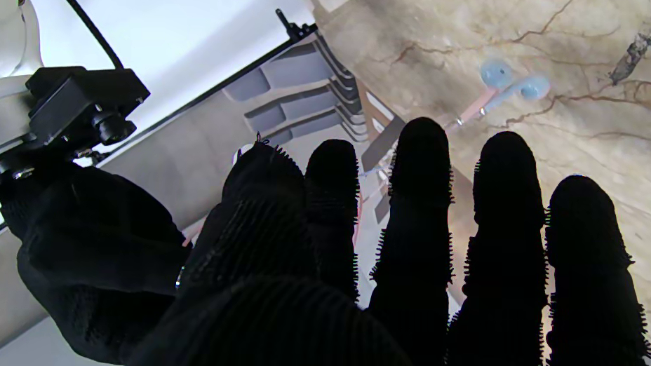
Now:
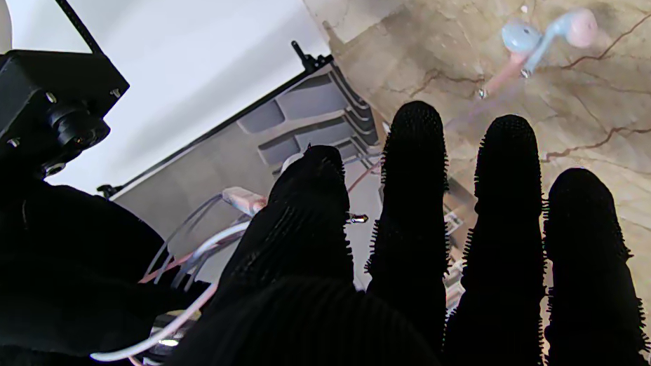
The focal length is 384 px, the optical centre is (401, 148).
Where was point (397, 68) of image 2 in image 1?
[377, 39]
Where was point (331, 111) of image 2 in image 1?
[316, 80]
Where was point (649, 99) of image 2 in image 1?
[580, 70]
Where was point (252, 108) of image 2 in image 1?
[238, 76]
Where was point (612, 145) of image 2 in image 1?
[555, 111]
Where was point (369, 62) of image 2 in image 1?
[351, 32]
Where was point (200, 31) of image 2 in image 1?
out of view
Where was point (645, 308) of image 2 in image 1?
hidden
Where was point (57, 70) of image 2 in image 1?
moved
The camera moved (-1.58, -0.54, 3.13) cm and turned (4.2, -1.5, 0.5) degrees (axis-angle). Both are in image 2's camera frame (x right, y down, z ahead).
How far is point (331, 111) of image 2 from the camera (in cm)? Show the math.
In image 1: (316, 80)
Lens distortion: small
Corrected for the turn = (316, 80) rotated by (-4.2, 1.5, -0.5) degrees = (327, 110)
Shift in x = 327 - 331 = -4 px, too small to triangulate
Estimated depth ≈ 95.2 cm
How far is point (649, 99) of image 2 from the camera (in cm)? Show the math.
In image 1: (580, 70)
Lens distortion: small
Corrected for the turn = (580, 70) rotated by (-4.2, 1.5, -0.5) degrees = (590, 97)
Shift in x = 590 - 649 = -59 px
Pixels from centre = 590 - 401 = 189 px
Depth = (focal length · move right - pixels from centre · move ahead) / shift = (384 · (-1.58) - 189 · 3.13) / (-59) = (-606.72 - 591.57) / (-59) = -1198.29 / (-59) = 20.3 cm
